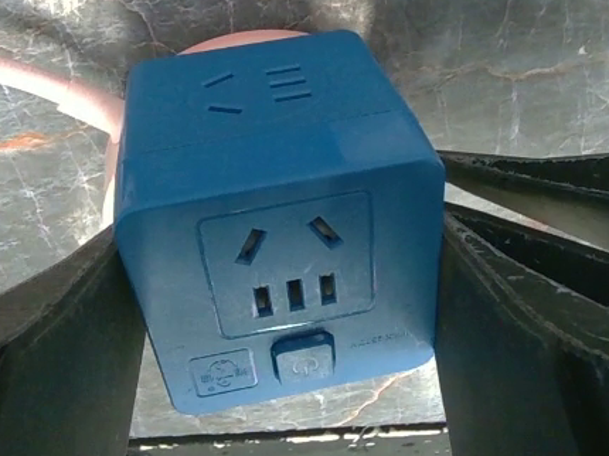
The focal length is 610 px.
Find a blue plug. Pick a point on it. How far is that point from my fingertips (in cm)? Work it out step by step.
Where the fingertips would meet: pixel (289, 224), depth ≈ 14.9 cm
Blue plug: pixel (275, 217), depth ≈ 11.0 cm
Forward = object depth − fingertip depth = 11.0 − 14.9 = -3.9 cm
Right of the fingertips ≈ -0.2 cm
Down from the fingertips ≈ -0.6 cm
Distance = √(forward² + right² + down²) = √((-3.9)² + (-0.2)² + (-0.6)²) = 4.0 cm
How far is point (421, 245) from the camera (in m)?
0.119
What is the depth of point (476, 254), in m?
0.112
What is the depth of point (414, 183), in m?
0.111
